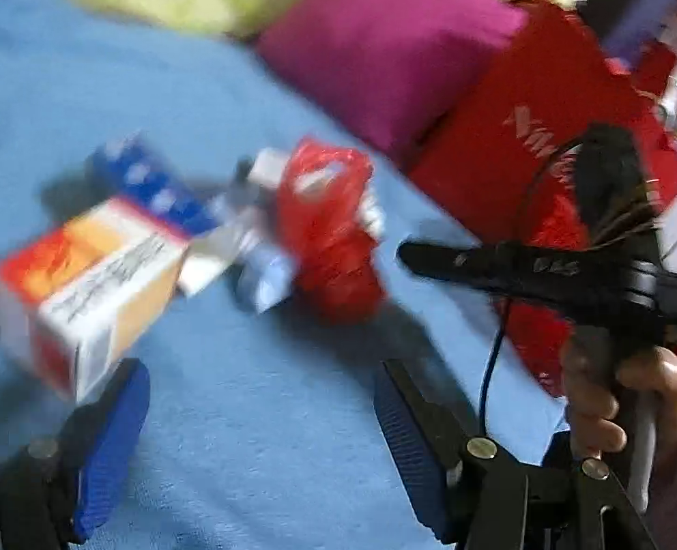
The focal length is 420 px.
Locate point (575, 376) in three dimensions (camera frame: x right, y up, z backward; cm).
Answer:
(13.7, -5.7, -20.6)

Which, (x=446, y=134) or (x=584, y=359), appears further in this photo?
(x=446, y=134)

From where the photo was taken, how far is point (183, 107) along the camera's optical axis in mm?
369

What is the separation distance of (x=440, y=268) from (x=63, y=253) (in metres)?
0.190

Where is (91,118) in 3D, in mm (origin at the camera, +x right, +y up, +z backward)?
(-198, 130, -282)

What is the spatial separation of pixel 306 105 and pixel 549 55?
35.5 cm

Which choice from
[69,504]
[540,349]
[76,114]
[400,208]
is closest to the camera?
[69,504]

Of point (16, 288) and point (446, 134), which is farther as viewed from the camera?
point (446, 134)

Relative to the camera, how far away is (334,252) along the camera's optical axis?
0.248 meters

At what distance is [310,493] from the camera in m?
0.188

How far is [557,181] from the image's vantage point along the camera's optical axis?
48.5 cm

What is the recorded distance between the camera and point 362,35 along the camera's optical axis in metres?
0.542

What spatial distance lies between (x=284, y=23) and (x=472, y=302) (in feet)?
1.789

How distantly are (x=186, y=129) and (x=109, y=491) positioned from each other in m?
0.338

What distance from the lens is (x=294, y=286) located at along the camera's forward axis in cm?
26.1

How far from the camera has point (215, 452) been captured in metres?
0.175

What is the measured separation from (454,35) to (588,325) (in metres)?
0.496

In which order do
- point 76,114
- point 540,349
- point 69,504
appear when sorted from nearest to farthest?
point 69,504 < point 76,114 < point 540,349

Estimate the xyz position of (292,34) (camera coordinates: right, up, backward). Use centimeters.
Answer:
(-6.2, 39.7, -61.0)

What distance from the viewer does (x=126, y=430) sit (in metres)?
0.089

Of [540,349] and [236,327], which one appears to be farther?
[540,349]

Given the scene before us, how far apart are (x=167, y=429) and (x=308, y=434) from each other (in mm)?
76

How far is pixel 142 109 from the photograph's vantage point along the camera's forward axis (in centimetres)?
33.0
